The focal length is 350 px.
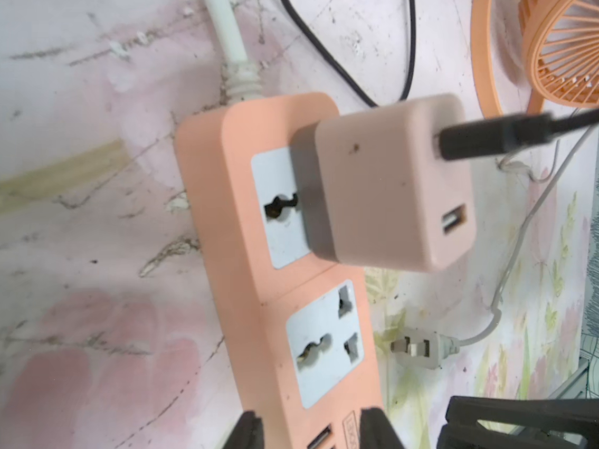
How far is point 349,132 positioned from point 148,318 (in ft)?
0.28

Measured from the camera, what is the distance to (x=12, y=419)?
0.314 feet

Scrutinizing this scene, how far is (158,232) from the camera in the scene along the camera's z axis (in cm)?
11.7

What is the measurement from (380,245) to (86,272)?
0.276 ft

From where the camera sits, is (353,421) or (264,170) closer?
(264,170)

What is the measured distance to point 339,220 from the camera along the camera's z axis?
10.0 cm

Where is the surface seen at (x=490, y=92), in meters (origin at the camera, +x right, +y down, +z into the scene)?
(0.139, -0.090, 0.254)

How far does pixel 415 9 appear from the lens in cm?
20.3

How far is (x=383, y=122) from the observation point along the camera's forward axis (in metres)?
0.08

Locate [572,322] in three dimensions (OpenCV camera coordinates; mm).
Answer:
(399, 135, 503)

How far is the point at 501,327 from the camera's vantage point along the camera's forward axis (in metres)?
0.32

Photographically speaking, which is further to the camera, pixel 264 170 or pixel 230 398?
pixel 230 398

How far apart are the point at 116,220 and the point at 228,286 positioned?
3.9cm

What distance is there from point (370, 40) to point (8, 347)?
7.20 inches

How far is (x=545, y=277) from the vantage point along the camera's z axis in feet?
1.32

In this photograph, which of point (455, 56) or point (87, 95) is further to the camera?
point (455, 56)

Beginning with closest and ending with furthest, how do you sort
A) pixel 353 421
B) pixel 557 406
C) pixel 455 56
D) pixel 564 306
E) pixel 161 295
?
pixel 161 295, pixel 353 421, pixel 557 406, pixel 455 56, pixel 564 306

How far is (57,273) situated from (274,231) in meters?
0.06

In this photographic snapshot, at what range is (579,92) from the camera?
277 mm

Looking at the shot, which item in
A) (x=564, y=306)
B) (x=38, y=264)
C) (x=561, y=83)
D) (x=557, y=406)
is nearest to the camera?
(x=38, y=264)

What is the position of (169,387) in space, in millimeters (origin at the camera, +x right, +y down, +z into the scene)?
(-44, 52, 123)

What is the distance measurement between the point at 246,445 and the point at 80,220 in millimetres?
73

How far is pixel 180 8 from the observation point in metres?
0.12
